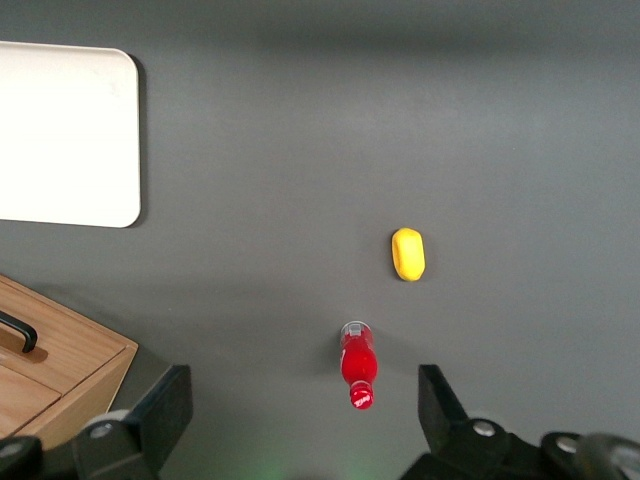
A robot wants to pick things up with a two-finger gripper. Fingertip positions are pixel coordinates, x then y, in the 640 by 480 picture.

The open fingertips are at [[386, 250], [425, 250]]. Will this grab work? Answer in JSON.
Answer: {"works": true}

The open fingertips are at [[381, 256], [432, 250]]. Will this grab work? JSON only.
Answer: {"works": true}

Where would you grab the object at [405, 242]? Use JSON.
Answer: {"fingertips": [[386, 255], [426, 249]]}

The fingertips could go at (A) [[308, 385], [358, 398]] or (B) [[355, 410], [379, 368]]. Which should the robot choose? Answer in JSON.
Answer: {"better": "B", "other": "finger_hits_object"}

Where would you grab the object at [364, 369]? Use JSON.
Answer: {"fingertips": [[341, 385], [379, 380]]}

